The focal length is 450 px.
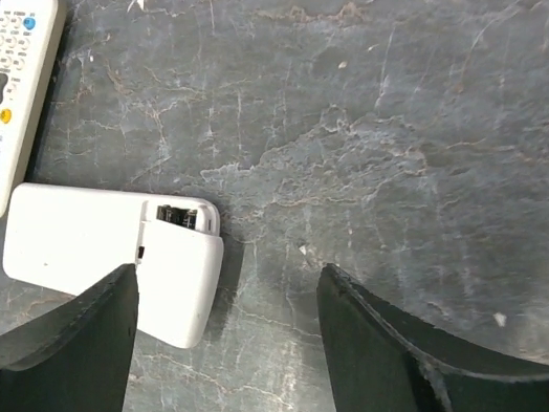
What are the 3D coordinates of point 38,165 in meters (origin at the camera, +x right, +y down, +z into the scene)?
(-0.142, -0.025, 0.260)

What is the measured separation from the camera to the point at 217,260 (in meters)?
0.186

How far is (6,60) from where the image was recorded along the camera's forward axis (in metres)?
0.245

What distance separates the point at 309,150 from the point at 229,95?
4.8 cm

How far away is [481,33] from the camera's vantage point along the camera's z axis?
167 mm

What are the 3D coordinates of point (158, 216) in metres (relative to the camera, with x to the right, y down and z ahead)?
(-0.052, 0.005, 0.198)

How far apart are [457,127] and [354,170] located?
38mm

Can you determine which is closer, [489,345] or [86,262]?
[489,345]

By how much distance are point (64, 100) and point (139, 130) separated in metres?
0.065

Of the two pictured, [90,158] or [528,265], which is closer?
[528,265]

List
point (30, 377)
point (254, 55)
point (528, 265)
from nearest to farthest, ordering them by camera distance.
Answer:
1. point (30, 377)
2. point (528, 265)
3. point (254, 55)

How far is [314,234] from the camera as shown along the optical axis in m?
0.183

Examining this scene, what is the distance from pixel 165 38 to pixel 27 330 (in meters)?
0.181

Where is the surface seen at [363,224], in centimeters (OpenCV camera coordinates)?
(3.3, 0.7, 17.6)

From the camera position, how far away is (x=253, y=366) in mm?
188

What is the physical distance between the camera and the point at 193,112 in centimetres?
21.6

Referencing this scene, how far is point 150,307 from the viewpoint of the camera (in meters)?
0.191

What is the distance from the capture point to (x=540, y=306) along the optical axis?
15.0 centimetres

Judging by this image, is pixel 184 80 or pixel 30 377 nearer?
pixel 30 377

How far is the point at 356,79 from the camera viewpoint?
18.4cm

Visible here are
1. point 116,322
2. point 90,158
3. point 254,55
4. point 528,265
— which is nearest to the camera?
point 116,322

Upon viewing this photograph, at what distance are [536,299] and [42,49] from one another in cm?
25.7

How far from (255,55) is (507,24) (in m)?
0.097
